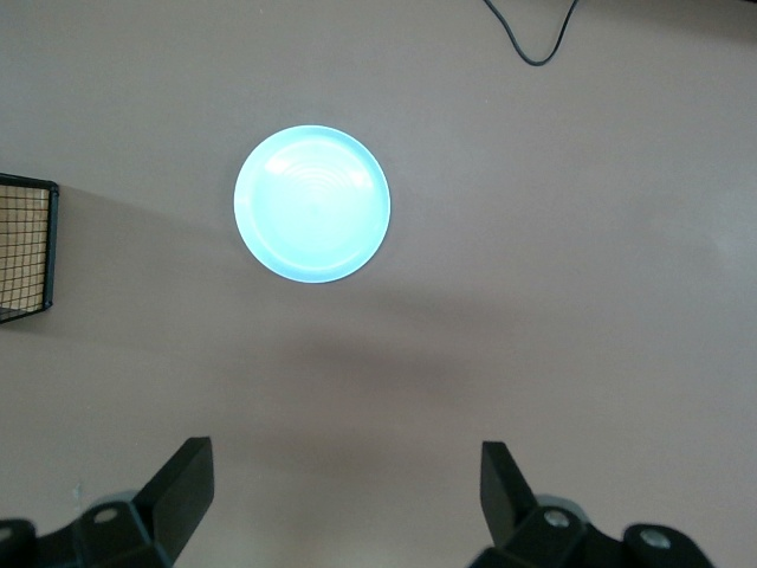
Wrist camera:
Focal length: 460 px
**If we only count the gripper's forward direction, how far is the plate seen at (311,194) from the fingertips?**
About 16.1 inches along the axis.

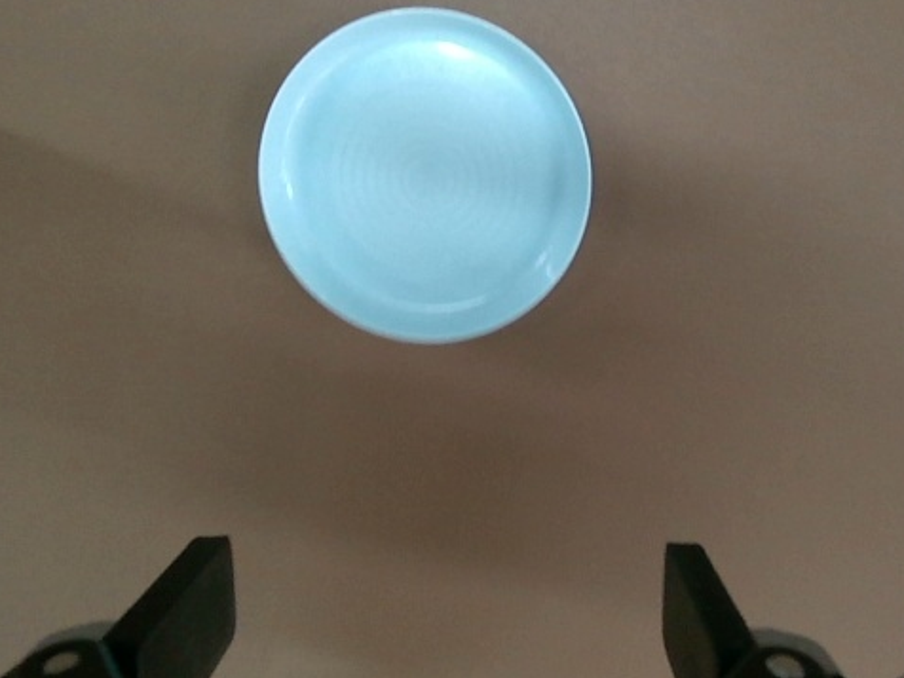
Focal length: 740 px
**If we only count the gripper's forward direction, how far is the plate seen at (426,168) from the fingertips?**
About 10.7 inches along the axis.

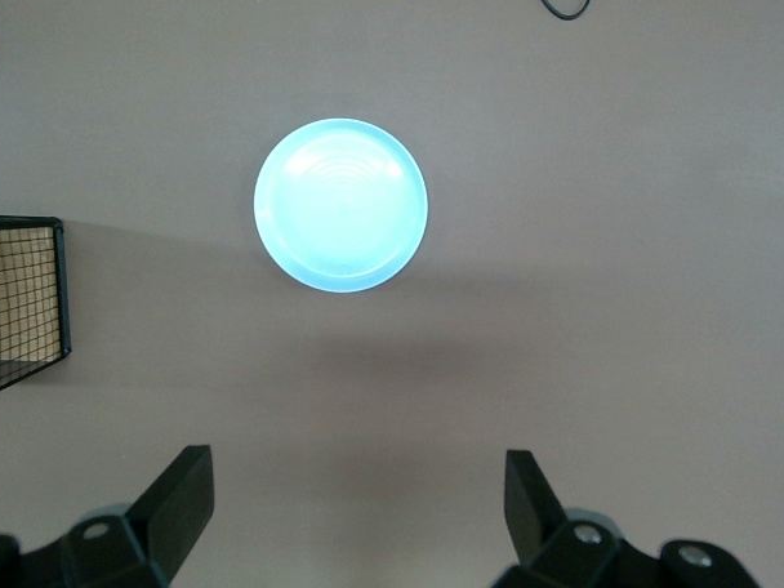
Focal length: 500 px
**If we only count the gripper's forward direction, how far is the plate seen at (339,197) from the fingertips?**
About 15.7 inches along the axis.

